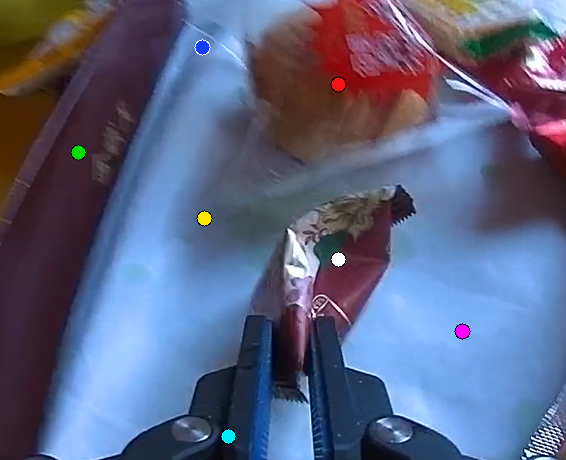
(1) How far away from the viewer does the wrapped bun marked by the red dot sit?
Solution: 0.168 m
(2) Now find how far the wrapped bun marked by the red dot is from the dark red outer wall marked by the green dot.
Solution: 0.096 m
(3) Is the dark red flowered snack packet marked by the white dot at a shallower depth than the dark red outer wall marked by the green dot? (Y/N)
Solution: Y
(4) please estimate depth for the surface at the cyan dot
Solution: 0.079 m
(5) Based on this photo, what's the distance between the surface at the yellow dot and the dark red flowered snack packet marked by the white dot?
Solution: 0.073 m
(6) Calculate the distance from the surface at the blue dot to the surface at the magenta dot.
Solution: 0.193 m
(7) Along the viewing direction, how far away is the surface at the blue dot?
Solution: 0.255 m
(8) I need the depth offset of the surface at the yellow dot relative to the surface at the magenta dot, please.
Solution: 0.038 m
